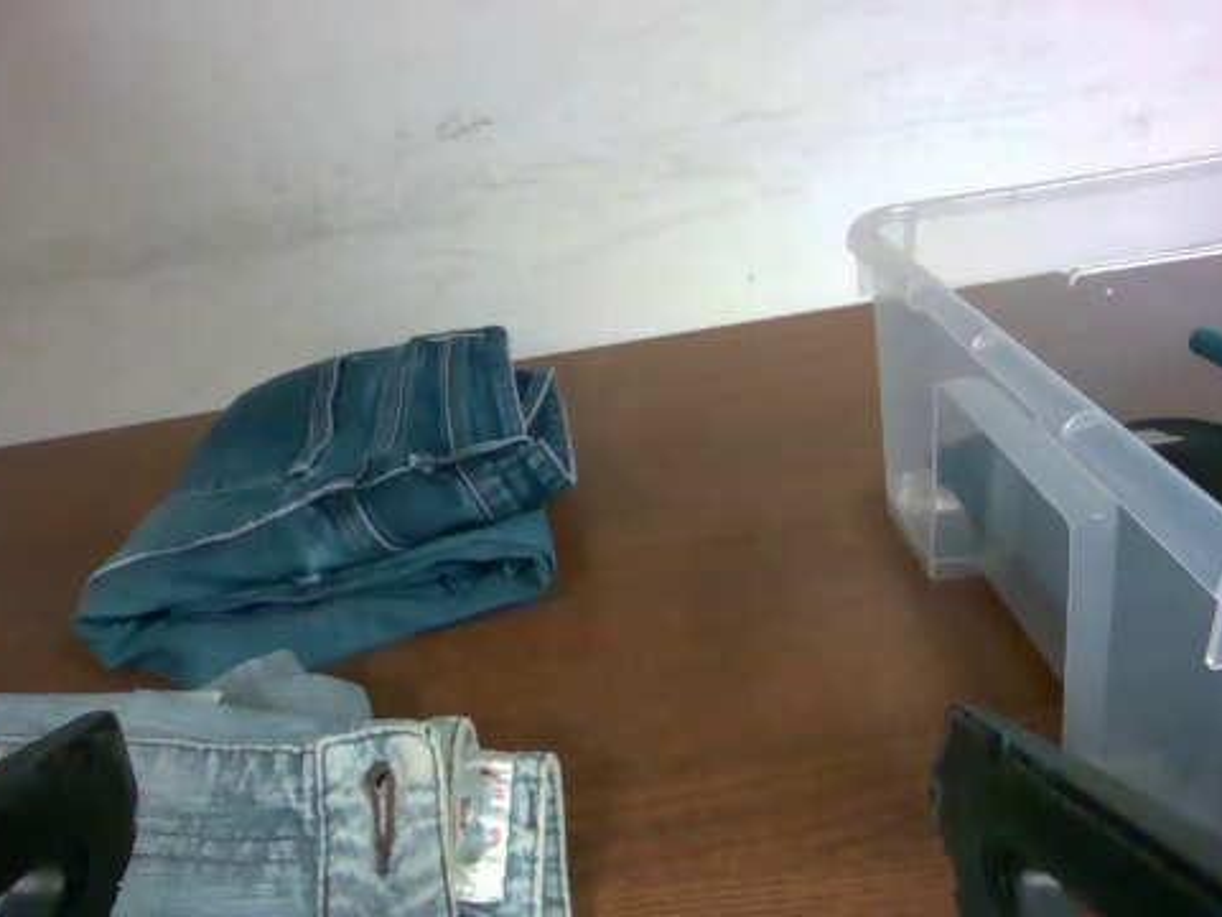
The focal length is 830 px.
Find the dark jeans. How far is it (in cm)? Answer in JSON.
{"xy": [347, 497], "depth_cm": 37.1}
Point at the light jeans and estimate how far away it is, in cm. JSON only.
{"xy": [235, 790], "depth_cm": 25.3}
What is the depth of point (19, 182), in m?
0.567
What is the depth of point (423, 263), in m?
0.600
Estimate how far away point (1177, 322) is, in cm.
36.7
